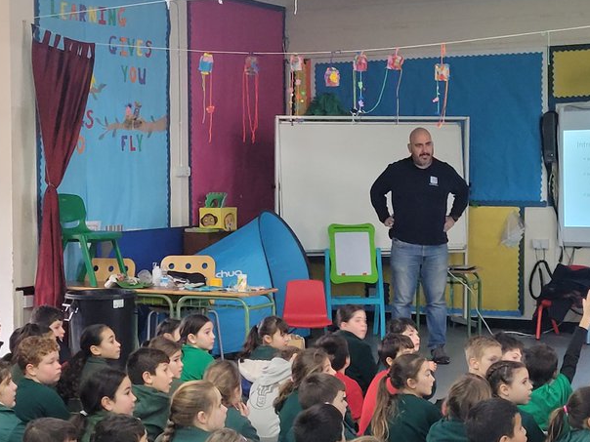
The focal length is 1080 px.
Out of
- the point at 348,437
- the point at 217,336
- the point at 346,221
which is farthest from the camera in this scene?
the point at 346,221

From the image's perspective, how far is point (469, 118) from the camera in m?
9.46

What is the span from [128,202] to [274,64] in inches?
100

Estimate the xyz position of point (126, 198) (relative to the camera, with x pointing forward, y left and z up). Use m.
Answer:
(8.17, 1.28, 0.17)

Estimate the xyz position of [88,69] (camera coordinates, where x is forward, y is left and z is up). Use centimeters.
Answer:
(753, 145, 106)

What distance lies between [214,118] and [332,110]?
108 cm

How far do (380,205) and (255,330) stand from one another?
104 inches

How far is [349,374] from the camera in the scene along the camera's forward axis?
17.7 ft

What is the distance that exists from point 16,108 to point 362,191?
3.29 meters

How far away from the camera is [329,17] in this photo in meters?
10.1

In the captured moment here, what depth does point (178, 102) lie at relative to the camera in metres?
8.69

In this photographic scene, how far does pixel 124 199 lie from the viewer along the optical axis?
815 centimetres

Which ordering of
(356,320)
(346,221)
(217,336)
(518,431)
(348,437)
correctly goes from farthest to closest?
(346,221) → (217,336) → (356,320) → (348,437) → (518,431)

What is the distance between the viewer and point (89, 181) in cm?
783

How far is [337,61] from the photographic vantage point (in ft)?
33.4

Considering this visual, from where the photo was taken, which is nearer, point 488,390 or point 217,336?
point 488,390

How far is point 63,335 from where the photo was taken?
550 centimetres

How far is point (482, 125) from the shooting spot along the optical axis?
960cm

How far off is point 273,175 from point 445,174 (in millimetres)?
2628

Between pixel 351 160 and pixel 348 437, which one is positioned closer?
pixel 348 437

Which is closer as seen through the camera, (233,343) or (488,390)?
(488,390)

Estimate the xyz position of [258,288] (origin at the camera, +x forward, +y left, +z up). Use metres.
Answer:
(7.53, 0.26, -0.47)

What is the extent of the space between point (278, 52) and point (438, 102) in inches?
61.8
